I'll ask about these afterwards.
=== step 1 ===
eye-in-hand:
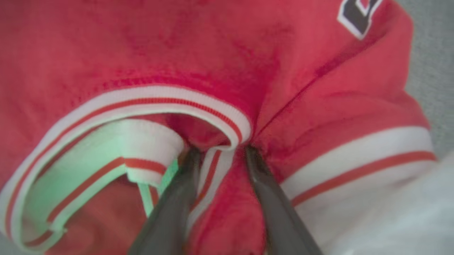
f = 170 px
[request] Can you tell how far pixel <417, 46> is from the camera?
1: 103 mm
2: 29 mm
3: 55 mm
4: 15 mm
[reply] 1
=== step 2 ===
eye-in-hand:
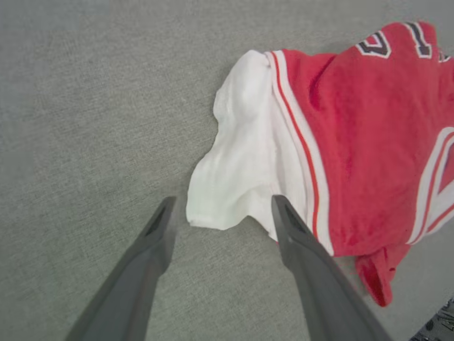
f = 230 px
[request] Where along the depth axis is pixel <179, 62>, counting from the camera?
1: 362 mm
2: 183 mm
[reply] 2
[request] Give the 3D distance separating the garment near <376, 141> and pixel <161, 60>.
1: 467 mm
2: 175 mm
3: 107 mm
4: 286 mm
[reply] 2
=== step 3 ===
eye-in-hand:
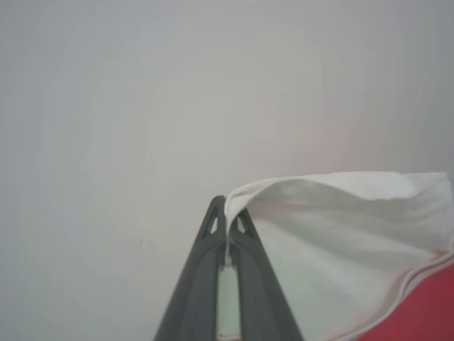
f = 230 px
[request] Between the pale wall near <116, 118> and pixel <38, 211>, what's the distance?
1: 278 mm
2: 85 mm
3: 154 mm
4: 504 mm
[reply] 3
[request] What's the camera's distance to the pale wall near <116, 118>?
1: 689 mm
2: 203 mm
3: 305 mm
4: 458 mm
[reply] 3
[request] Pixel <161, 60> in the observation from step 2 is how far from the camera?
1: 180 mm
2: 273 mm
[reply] 1
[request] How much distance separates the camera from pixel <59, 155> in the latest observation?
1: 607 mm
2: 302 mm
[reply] 2
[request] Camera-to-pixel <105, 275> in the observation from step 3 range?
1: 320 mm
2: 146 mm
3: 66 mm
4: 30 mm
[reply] 1
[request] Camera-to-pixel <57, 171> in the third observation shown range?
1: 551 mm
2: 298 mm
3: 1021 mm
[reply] 2
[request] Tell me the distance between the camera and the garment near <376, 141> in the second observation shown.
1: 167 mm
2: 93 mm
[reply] 1
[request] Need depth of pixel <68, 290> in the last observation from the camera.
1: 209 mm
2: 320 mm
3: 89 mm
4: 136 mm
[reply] 2
